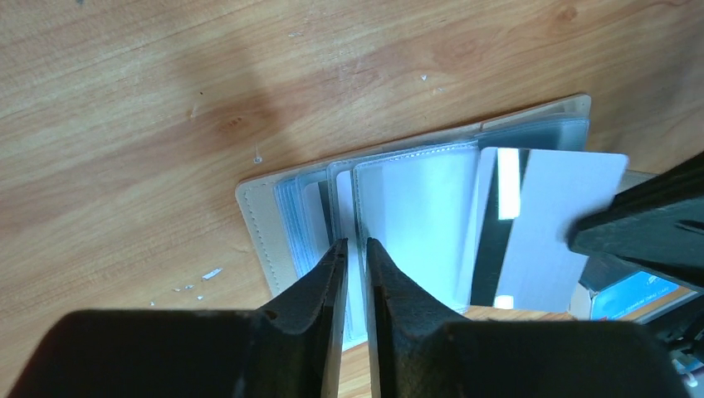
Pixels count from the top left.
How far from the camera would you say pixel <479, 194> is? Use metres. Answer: 0.153 metres
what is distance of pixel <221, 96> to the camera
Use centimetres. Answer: 11.6 centimetres
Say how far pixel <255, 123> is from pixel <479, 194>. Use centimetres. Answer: 9.5 centimetres
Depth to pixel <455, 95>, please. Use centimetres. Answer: 14.3 centimetres
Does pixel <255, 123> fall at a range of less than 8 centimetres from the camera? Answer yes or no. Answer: No
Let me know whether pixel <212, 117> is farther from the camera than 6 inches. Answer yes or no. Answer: No
